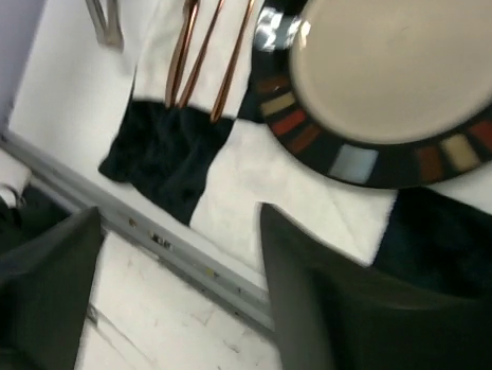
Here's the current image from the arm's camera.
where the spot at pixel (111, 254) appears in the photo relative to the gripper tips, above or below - Below.
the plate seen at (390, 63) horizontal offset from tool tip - Right 15 centimetres.
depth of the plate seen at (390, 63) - 30 centimetres.
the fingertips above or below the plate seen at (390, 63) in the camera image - Below.
